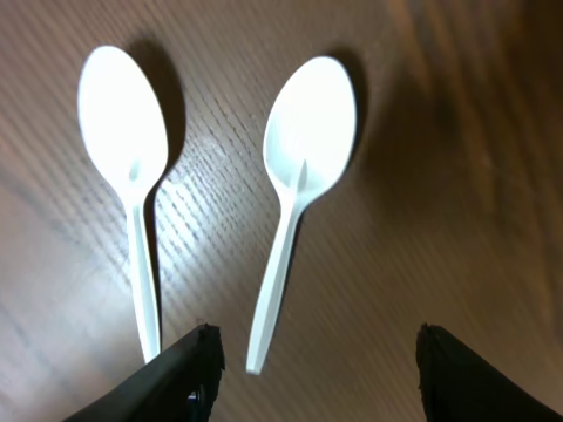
Input: Give me the depth of the spot at [192, 144]. Reply in plain English.
Output: The estimated depth of the spot at [192, 144] from the camera is 18.0 centimetres.
Input: Can you tell how far the spot at [447, 94] is from the camera? Reply in plain English.
Output: The spot at [447, 94] sits 15.9 centimetres from the camera.
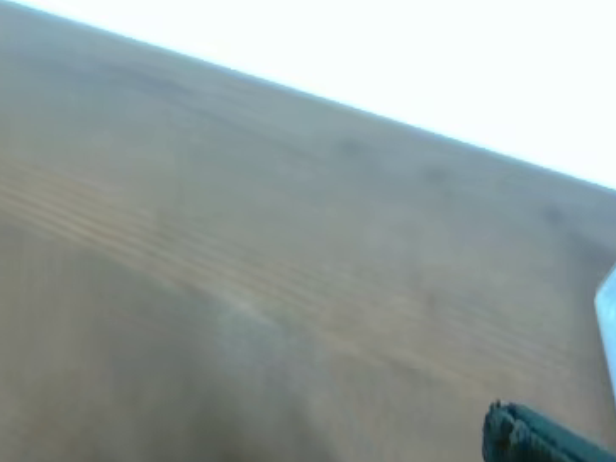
Input: Give me the depth of the spot at [212, 97]. Reply in plain English.
Output: The estimated depth of the spot at [212, 97] from the camera is 55.3 centimetres.
Input: Can you tell how far the spot at [34, 257] is from the camera? Reply in plain English.
Output: The spot at [34, 257] sits 32.8 centimetres from the camera.
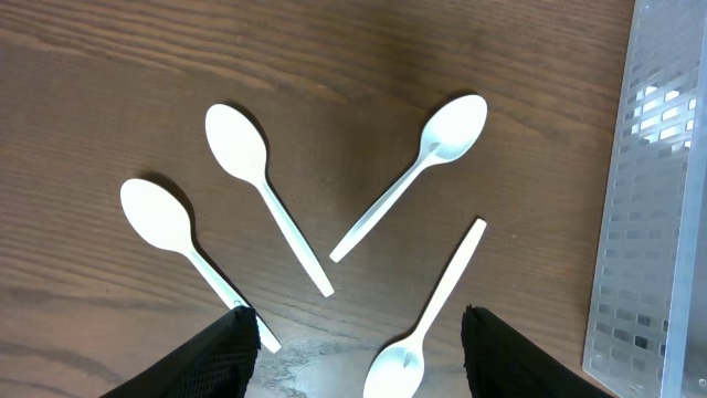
Input: Give me the depth of the spot at [668, 301]. Reply in plain English.
Output: The estimated depth of the spot at [668, 301] from the camera is 20.3 centimetres.
Input: Can you tell how far the spot at [313, 145] is from the camera? Reply in plain English.
Output: The spot at [313, 145] sits 28.7 centimetres from the camera.
